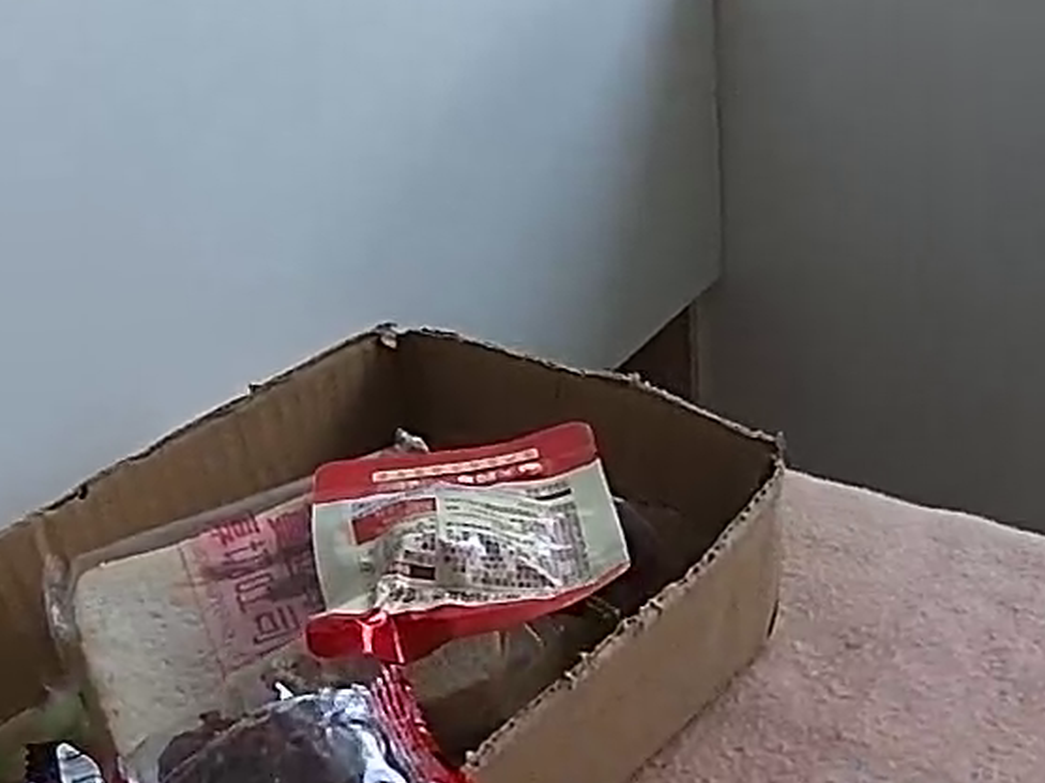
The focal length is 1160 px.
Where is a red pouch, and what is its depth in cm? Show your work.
Location: (473, 530)
Opposite edges: (316, 569), (620, 522)
Size in pixels = sqrt((620 - 316)^2 + (569 - 522)^2) = 308 px
Actual size: about 7.2 cm
Distance from the camera = focal length * actual size / size in pixels = 1160 * 7.2 / 308 = 27.1 cm
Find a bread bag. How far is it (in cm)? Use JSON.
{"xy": [201, 614], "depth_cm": 28.5}
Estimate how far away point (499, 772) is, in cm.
23.4
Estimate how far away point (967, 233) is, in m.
0.744
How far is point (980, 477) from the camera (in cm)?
83.3
